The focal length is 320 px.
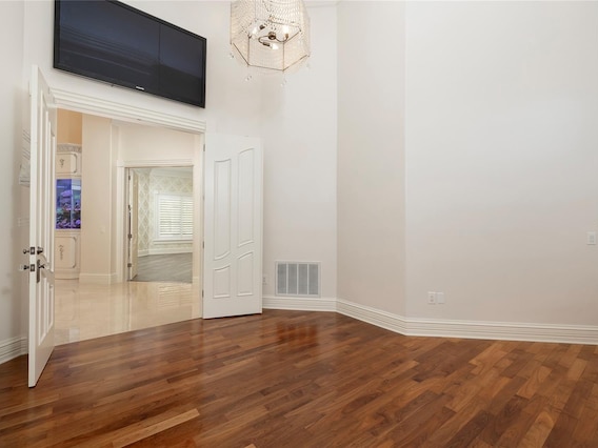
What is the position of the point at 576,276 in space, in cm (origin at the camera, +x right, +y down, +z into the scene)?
(283, 53, 322)

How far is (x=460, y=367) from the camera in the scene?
8.81ft

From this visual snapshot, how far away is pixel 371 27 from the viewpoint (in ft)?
13.0

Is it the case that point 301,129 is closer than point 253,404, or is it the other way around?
point 253,404

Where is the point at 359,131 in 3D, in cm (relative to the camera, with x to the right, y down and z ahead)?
(78, -120, 409)

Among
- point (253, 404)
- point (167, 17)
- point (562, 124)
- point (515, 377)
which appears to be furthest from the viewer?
point (167, 17)

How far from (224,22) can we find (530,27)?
364 cm

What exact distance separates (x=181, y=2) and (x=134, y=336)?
404cm

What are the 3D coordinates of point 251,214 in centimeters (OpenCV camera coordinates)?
(-65, -14, 426)

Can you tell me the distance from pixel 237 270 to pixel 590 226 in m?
3.93

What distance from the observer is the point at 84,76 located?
3182mm

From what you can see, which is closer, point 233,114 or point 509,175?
point 509,175

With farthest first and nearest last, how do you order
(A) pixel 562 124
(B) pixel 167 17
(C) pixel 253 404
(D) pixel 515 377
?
(B) pixel 167 17
(A) pixel 562 124
(D) pixel 515 377
(C) pixel 253 404

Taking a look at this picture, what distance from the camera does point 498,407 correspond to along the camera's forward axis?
2096mm

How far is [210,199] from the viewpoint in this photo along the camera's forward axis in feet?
13.3

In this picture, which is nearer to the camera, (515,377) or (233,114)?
(515,377)

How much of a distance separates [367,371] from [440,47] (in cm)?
344

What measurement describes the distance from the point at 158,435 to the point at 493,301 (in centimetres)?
332

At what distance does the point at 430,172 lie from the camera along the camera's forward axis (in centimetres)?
350

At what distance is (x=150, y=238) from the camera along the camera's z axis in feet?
36.8

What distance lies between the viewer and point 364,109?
402 centimetres

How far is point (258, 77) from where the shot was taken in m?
4.61

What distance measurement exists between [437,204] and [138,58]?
370cm
